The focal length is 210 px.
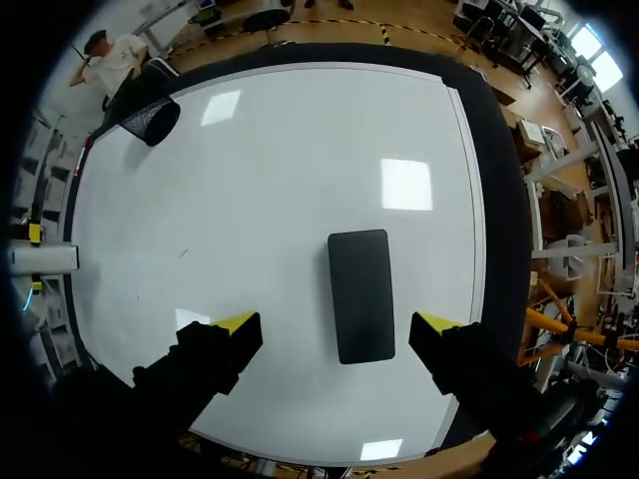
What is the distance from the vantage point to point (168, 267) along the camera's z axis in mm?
201

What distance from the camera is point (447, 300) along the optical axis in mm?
190

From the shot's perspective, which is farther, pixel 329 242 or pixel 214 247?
pixel 214 247

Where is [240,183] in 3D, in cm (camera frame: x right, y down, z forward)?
(-9.8, -6.1, 20.5)

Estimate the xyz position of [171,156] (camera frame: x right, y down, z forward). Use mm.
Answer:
(-224, -118, 213)

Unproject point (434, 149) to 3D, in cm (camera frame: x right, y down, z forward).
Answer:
(11.8, -10.4, 20.4)

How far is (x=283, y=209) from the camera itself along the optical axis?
20.2 cm

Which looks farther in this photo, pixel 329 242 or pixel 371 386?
pixel 371 386

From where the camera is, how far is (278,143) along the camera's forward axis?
0.683 feet

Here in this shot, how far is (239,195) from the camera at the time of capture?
20.4 centimetres

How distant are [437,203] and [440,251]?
0.168ft

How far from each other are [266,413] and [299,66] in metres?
0.46

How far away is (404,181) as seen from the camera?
201mm

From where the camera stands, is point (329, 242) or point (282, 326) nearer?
point (329, 242)

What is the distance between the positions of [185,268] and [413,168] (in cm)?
27.9

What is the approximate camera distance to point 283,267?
0.20 metres

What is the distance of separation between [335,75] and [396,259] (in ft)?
0.81

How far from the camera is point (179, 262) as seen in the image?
7.90 inches

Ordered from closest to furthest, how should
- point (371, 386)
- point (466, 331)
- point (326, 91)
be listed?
point (466, 331) → point (371, 386) → point (326, 91)

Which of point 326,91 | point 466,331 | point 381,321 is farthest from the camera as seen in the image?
point 326,91

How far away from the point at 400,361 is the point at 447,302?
0.08 metres

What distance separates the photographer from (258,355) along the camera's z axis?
0.19 meters

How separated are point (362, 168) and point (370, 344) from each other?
0.539ft
